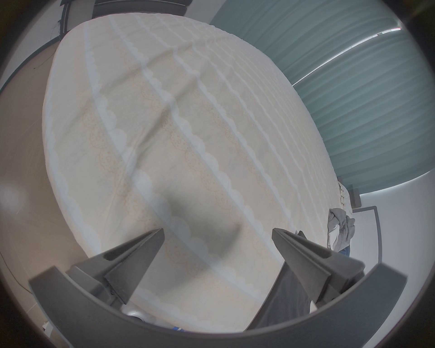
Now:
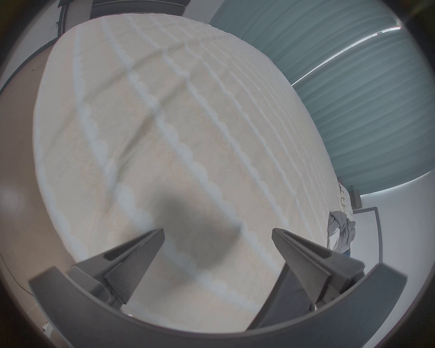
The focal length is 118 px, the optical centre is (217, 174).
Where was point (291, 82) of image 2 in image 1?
[291, 82]
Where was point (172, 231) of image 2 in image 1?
[187, 216]
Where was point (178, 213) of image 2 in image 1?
[193, 199]
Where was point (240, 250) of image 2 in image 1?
[248, 238]
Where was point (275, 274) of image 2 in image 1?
[279, 265]
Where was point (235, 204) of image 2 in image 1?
[243, 194]
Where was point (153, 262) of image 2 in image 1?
[168, 246]
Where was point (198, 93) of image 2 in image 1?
[207, 91]
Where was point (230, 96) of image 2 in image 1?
[236, 95]
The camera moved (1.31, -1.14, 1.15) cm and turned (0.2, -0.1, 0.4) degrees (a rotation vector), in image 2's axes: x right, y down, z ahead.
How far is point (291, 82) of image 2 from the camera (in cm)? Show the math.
Match in image 1: (291, 82)
Lens distortion: too large to triangulate
Depth by eye: about 98.8 cm
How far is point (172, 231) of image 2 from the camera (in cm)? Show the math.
Match in image 1: (187, 216)
Lens distortion: too large to triangulate
Depth by eye: about 10.1 cm
